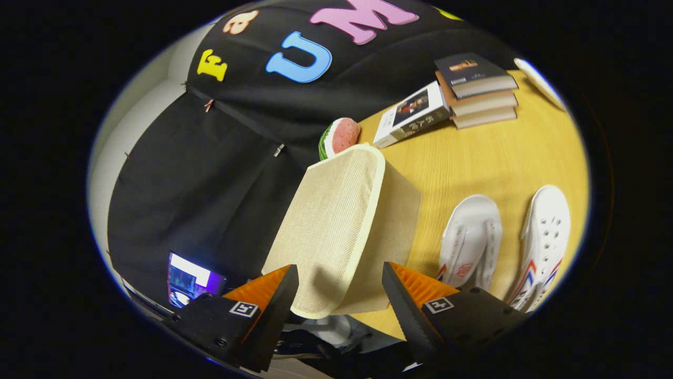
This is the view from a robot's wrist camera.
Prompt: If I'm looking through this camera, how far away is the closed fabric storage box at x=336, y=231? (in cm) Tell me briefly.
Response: That's 19 cm.

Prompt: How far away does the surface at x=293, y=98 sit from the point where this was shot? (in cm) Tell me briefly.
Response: Around 79 cm.

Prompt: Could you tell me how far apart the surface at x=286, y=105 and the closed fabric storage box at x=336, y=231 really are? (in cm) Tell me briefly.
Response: Roughly 98 cm.

